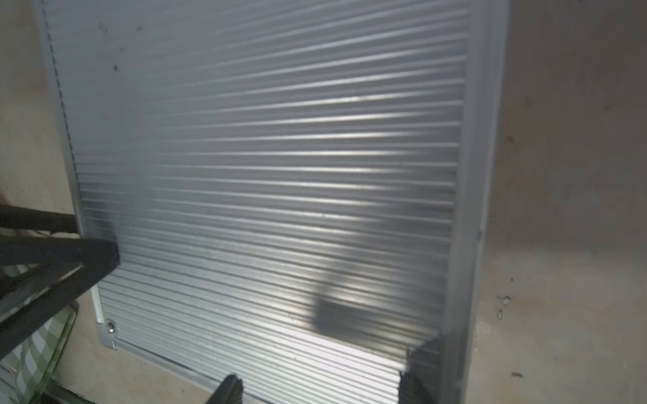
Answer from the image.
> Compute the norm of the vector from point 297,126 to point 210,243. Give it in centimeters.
6.3 centimeters
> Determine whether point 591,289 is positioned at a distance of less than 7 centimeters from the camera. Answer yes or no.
No
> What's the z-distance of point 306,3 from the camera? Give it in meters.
0.090 meters
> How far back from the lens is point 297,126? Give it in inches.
3.9 inches
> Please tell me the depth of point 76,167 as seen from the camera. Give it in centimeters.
15.1 centimeters
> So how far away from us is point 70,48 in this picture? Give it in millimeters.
135 millimeters
